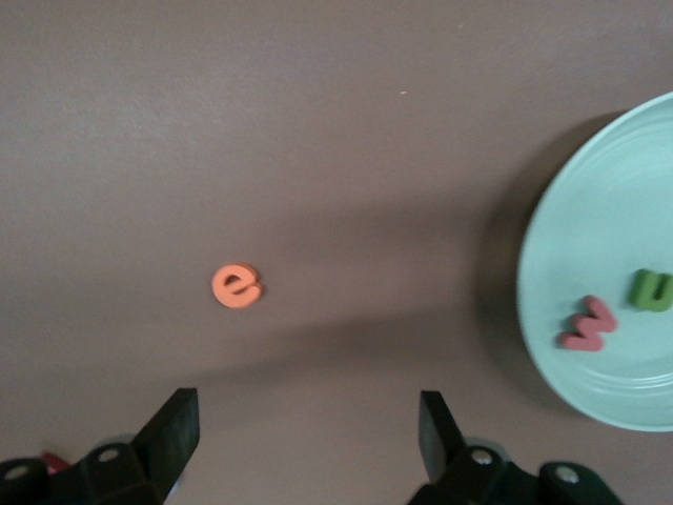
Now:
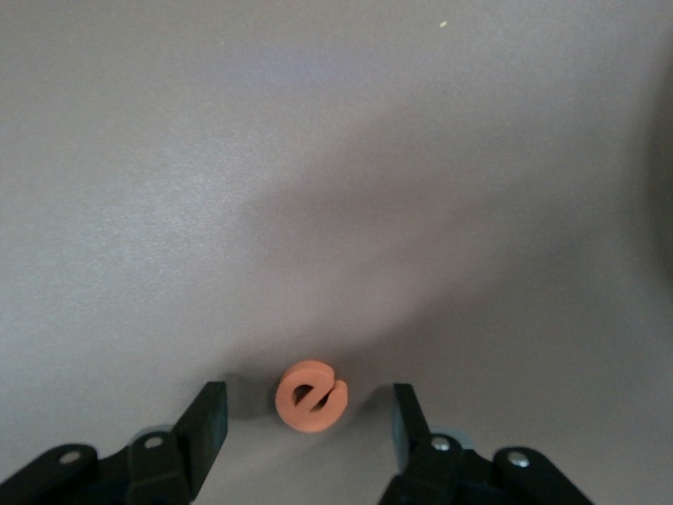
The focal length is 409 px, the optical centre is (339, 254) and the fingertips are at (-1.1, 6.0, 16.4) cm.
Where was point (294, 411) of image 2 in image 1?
[223, 290]
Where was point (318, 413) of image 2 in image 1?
[238, 296]
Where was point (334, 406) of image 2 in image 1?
[249, 295]
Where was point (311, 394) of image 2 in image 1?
[237, 282]
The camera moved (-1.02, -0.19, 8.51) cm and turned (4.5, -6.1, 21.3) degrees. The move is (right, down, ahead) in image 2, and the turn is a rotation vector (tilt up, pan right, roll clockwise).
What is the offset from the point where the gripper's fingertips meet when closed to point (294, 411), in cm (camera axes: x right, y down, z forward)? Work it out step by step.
Same point in image 1: (223, 290)
Lens distortion: small
Corrected for the turn = (223, 290) rotated by (-4.5, 6.1, -21.3) degrees = (293, 352)
Parallax in y = 352 - 411 = -59 px
Pixels from centre = 352 - 254 = 98 px
Depth = (focal length · move down - pixels from centre · move ahead) / parallax = (409 · (-0.19) - 98 · 8.51) / (-59) = (-77.71 - 833.98) / (-59) = -911.69 / (-59) = 15.5 cm
Right of the camera = (x - centre x) · depth / focal length = (294 - 339) · 15.5 / 409 = -1.7 cm
Down from the camera = (y - centre y) · depth / focal length = (411 - 254) · 15.5 / 409 = 5.9 cm
Offset = (right, down, depth) - fingertips = (-1.7, 5.9, 15.5) - (-1.1, 6.0, 16.4) = (-0.6, -0.1, -0.9) cm
Between the fingers? yes
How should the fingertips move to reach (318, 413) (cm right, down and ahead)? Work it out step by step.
Same point in image 1: (238, 296)
Lens distortion: small
Corrected for the turn = (238, 296) rotated by (-4.5, 6.1, -21.3) degrees = (309, 353)
Parallax in y = 353 - 413 = -60 px
Pixels from centre = 353 - 254 = 99 px
Depth = (focal length · move down - pixels from centre · move ahead) / parallax = (409 · (-0.19) - 99 · 8.51) / (-60) = (-77.71 - 842.49) / (-60) = -920.2 / (-60) = 15.3 cm
Right of the camera = (x - centre x) · depth / focal length = (318 - 339) · 15.3 / 409 = -0.8 cm
Down from the camera = (y - centre y) · depth / focal length = (413 - 254) · 15.3 / 409 = 5.9 cm
Offset = (right, down, depth) - fingertips = (-0.8, 5.9, 15.3) - (-1.1, 6.0, 16.4) = (0.3, -0.1, -1.1) cm
Between the fingers? yes
